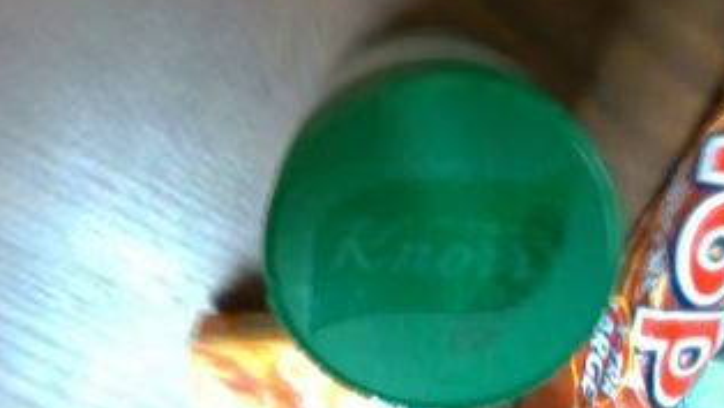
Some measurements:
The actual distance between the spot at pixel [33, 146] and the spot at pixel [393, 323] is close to 132 millimetres.
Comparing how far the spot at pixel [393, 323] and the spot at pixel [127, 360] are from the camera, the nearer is the spot at pixel [393, 323].
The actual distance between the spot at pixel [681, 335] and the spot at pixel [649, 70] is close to 74 millimetres.
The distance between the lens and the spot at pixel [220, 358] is 202 millimetres.
